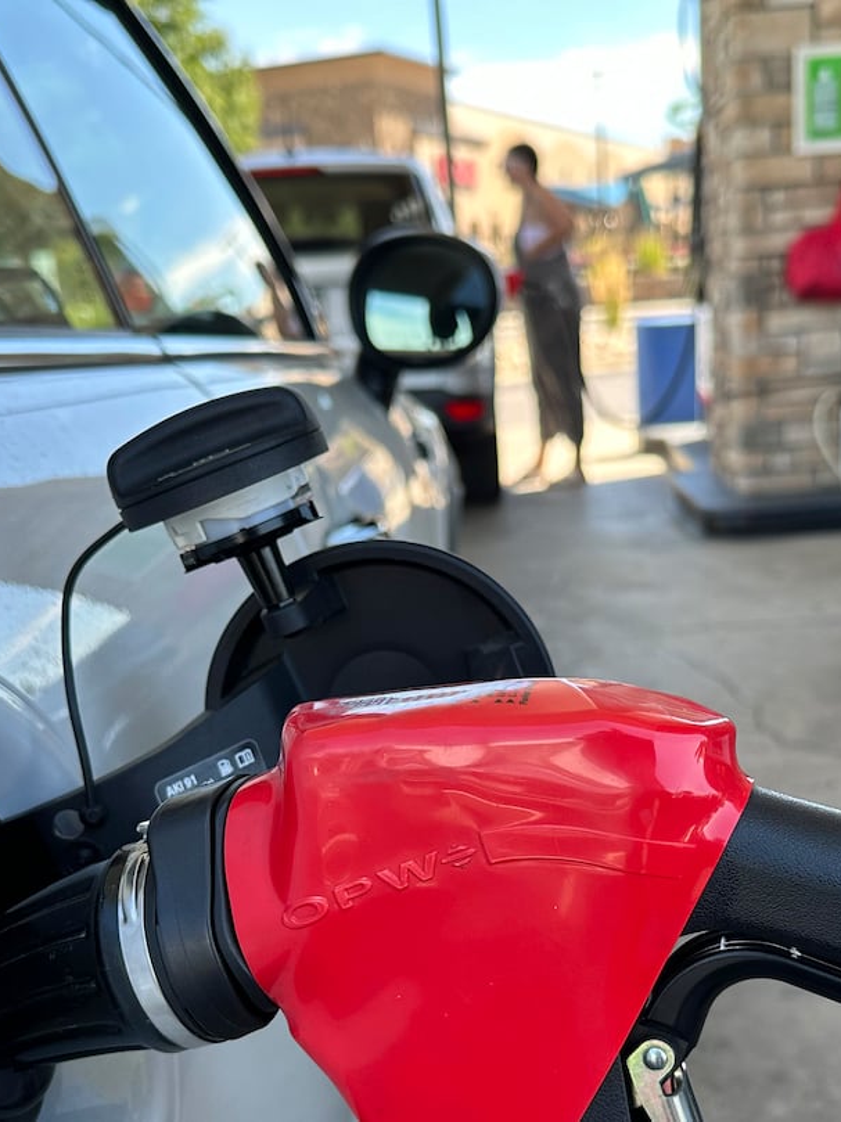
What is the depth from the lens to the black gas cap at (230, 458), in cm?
82.6
